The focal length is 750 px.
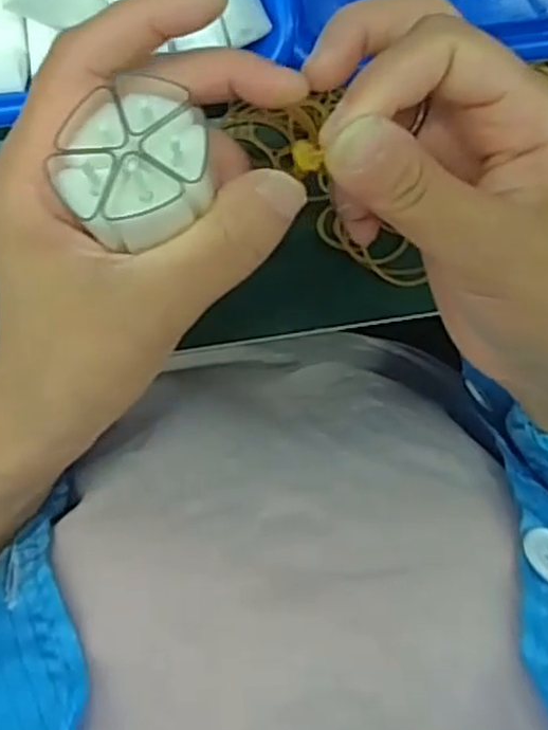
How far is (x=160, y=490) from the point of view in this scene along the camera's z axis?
28.5cm

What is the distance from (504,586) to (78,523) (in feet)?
0.441

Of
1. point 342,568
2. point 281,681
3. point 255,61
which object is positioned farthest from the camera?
point 342,568

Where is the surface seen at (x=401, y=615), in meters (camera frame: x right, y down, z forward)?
(0.035, 0.067, 0.242)

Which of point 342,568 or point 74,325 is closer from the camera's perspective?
point 74,325

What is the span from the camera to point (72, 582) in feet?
0.815

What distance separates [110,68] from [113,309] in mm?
64

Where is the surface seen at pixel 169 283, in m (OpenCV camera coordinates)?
(-0.027, -0.022, 0.195)

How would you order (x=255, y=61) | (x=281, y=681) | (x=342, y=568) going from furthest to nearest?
(x=342, y=568)
(x=281, y=681)
(x=255, y=61)

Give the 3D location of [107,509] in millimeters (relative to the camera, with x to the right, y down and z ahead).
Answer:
(-58, 46, 273)

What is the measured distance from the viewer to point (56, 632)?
23.7cm

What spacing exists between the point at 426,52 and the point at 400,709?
0.554 ft

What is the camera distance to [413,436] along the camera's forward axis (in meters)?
0.329

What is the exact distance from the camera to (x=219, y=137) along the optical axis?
21.9 centimetres

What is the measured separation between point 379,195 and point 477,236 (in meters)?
0.029

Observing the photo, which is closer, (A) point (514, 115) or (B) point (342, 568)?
(A) point (514, 115)

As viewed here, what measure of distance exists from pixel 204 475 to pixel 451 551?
89 millimetres

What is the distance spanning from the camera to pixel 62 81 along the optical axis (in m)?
0.179

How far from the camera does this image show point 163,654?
233 millimetres

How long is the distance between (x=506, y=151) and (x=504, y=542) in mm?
123

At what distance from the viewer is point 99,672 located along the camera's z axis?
0.753 feet

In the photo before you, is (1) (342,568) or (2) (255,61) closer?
(2) (255,61)

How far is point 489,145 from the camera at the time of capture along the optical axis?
0.213m
